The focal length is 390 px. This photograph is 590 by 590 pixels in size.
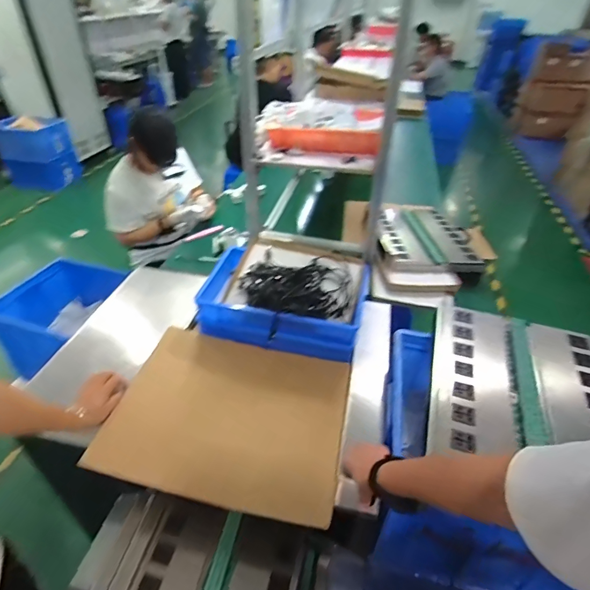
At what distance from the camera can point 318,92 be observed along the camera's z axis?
6.428ft

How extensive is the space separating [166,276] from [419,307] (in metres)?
0.841

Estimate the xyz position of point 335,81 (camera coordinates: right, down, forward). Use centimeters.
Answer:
(19.4, -102.6, 188.6)

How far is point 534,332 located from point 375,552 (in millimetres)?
618

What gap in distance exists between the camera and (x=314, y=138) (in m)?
1.332

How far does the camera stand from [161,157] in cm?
154.7

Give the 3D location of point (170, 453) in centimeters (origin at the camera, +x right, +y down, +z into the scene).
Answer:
(-25.5, 32.6, 79.8)

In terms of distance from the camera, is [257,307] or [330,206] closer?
[257,307]

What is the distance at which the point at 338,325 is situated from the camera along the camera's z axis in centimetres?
97.6

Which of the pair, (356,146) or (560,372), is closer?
(560,372)

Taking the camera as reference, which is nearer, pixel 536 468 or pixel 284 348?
pixel 536 468

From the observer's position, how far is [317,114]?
1.429 meters

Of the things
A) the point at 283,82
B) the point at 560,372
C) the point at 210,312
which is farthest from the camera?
the point at 283,82

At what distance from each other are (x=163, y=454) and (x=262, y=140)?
1027 millimetres

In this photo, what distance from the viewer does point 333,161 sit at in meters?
1.261

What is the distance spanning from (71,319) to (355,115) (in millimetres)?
1460

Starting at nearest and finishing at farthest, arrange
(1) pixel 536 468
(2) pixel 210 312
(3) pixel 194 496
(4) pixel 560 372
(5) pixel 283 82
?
(1) pixel 536 468
(3) pixel 194 496
(4) pixel 560 372
(2) pixel 210 312
(5) pixel 283 82

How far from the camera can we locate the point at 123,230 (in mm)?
1633

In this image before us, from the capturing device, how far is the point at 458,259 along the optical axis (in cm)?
143.0

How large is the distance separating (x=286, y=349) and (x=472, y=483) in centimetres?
61.8

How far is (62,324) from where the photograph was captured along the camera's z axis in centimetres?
175.4

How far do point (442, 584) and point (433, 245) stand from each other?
1.033 meters

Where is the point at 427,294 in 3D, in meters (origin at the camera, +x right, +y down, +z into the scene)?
(0.433, -0.002, 1.298)
